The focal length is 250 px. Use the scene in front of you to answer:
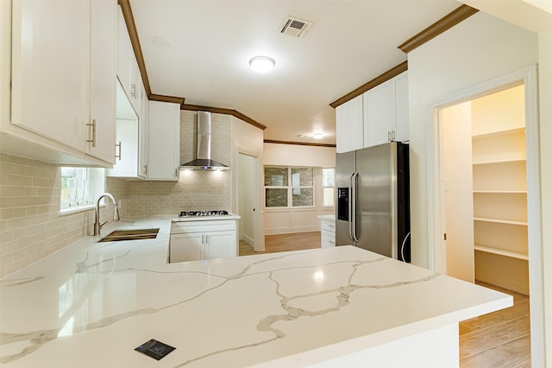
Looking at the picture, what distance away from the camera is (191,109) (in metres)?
4.23

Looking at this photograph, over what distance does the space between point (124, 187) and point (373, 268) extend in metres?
3.67

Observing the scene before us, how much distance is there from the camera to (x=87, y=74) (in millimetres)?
1049

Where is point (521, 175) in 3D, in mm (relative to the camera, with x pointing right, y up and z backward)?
(2976, 99, -3086)

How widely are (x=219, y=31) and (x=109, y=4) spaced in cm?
98

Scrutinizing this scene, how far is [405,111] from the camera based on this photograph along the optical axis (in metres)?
2.77

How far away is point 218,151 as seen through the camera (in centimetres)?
437

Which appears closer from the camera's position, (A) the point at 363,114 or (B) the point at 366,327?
(B) the point at 366,327

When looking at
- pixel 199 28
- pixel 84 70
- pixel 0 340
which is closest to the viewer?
pixel 0 340

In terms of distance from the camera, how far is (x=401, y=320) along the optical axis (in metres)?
0.64

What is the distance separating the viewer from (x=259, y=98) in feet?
12.6

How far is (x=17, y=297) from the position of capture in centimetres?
81

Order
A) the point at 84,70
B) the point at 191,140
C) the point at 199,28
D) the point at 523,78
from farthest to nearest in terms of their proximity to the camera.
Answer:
the point at 191,140 → the point at 199,28 → the point at 523,78 → the point at 84,70

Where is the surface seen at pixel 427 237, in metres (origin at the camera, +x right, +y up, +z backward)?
(1.29, -0.45, -2.17)

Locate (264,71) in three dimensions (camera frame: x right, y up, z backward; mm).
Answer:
(-128, 1234, -2789)

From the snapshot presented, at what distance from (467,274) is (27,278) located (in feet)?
11.8

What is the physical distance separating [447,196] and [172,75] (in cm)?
344

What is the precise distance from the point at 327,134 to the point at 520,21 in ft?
16.4

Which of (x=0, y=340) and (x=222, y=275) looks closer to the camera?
(x=0, y=340)

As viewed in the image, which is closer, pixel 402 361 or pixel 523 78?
pixel 402 361

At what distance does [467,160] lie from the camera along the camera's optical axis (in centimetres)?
287

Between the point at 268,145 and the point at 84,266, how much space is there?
6.00m

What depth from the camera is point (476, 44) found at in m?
1.84
